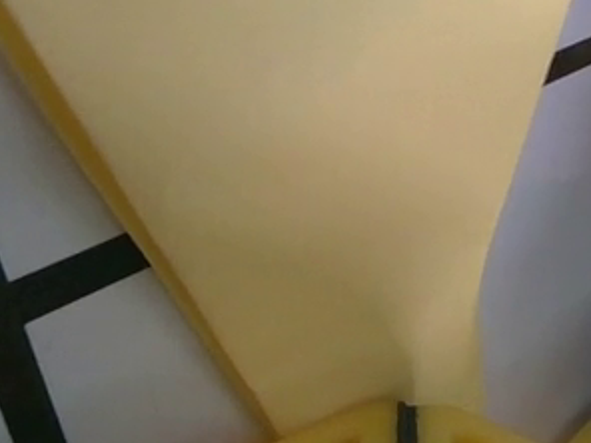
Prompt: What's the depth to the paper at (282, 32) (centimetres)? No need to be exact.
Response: approx. 7cm

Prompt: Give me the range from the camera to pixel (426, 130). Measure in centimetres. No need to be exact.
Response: approx. 9cm

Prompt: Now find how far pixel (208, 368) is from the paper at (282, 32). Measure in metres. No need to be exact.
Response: approx. 0.03m

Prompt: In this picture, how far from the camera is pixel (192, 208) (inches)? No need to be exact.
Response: approx. 3in

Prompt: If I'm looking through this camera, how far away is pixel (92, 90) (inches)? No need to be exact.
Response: approx. 3in

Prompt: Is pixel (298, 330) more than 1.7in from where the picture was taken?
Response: yes

